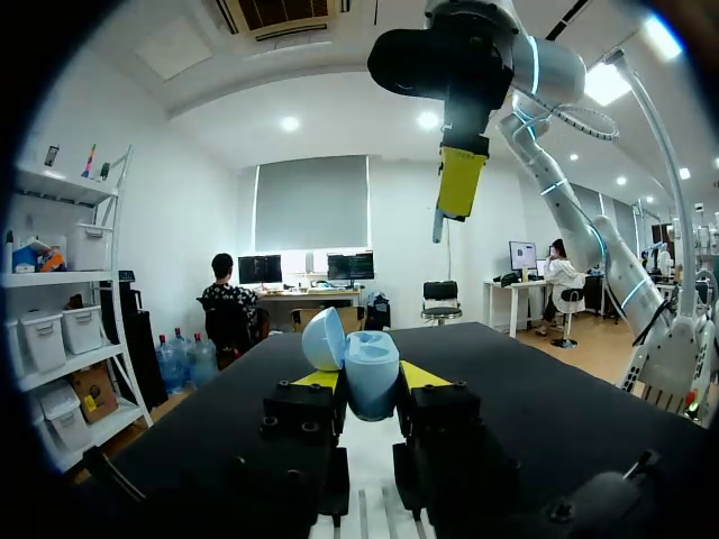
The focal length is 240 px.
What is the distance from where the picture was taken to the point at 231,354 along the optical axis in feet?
5.782

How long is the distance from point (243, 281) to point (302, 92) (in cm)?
215.2

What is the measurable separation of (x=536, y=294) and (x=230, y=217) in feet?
14.295

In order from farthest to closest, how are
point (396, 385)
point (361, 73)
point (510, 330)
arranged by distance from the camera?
point (510, 330) → point (361, 73) → point (396, 385)

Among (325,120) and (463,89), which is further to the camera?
(325,120)

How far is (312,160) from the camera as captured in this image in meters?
2.865

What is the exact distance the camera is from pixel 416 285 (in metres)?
2.926

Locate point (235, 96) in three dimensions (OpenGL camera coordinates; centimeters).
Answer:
(-113.6, 149.4, -131.4)

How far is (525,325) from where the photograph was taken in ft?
8.979

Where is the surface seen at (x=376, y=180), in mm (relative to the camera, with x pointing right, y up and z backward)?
(79, 1220, -2913)

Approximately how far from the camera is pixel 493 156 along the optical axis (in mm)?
2769

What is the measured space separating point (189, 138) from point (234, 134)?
1.747ft

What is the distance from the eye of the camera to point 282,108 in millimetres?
1683

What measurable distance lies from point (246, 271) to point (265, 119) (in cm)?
173.2

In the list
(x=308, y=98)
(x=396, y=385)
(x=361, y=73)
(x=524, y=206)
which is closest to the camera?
(x=396, y=385)

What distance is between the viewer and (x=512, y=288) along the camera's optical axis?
208.2cm

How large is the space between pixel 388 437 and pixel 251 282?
2.753 metres

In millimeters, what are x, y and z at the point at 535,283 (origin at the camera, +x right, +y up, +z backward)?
(1750, -102, -2082)

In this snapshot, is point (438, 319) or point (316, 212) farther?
point (316, 212)

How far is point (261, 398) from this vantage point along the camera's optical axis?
307 millimetres

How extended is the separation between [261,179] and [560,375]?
3465 millimetres

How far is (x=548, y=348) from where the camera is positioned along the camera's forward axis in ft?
6.198

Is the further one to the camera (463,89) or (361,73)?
(361,73)
